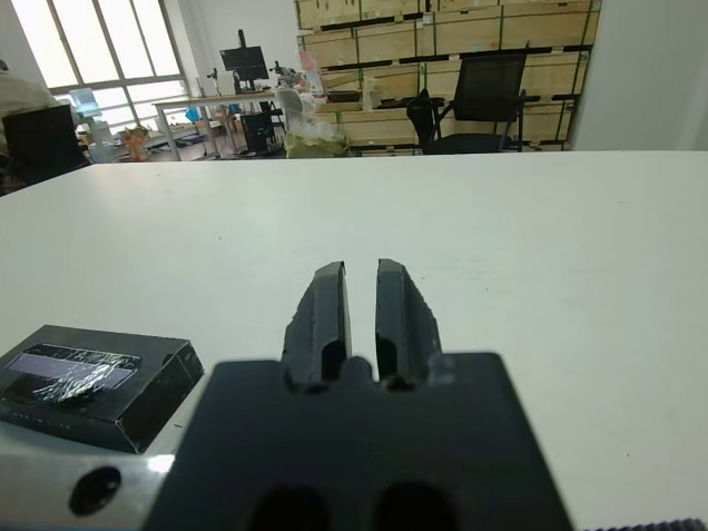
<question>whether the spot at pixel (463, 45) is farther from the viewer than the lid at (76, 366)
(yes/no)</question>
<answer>Yes</answer>
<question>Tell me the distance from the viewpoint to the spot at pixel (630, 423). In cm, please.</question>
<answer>14.7 cm</answer>
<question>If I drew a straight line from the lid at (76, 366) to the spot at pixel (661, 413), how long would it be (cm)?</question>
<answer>31.0 cm</answer>
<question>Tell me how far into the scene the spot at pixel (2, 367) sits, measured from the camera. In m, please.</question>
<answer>0.192 m</answer>
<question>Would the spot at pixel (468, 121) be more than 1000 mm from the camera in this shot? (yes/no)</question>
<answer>Yes</answer>
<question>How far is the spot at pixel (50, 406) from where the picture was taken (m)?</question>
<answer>0.166 m</answer>
